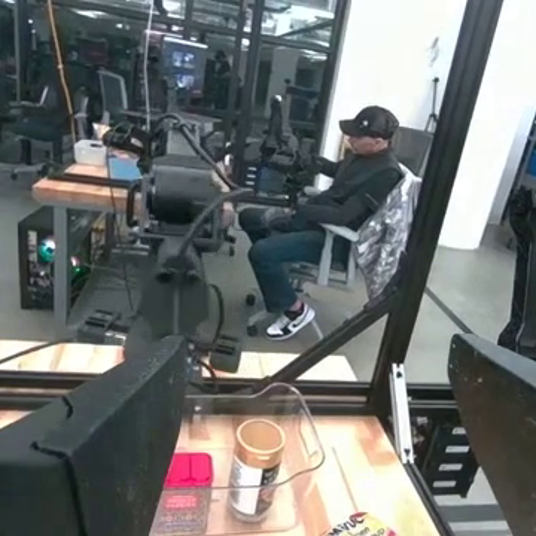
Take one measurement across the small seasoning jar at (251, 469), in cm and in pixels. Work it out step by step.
Actual size ≈ 5.3 cm
Edges: (233, 467), (277, 473)
Size in pixels = sqrt((277 - 233)^2 + (473 - 467)^2) = 44 px
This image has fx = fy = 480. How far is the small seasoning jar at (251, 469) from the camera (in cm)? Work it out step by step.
Distance = focal length * actual size / size in pixels = 480 * 5.3 / 44 = 57.8 cm
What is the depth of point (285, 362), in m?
0.936
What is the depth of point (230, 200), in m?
0.486
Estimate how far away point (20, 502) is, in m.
0.048
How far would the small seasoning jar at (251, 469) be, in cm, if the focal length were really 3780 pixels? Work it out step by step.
Distance = focal length * actual size / size in pixels = 3780 * 5.3 / 44 = 455.3 cm
